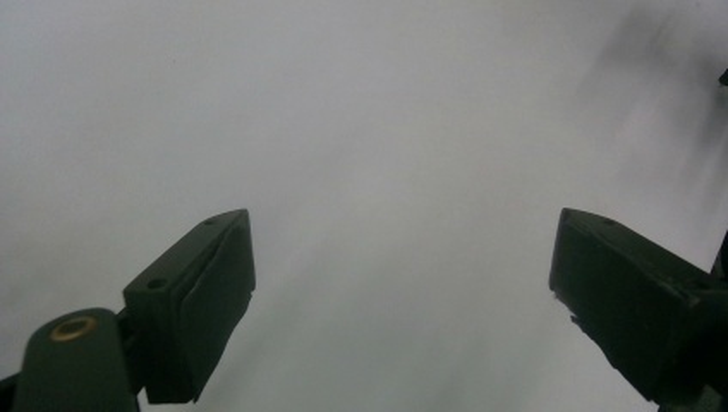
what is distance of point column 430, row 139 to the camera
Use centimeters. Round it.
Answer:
about 22 centimeters
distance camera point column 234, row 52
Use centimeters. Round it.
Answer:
about 20 centimeters
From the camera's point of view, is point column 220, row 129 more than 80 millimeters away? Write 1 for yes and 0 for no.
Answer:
1
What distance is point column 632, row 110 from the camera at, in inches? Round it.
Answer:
about 11 inches
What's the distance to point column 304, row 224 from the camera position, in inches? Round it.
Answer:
about 7 inches
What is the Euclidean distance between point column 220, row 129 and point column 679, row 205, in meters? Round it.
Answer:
about 0.31 meters
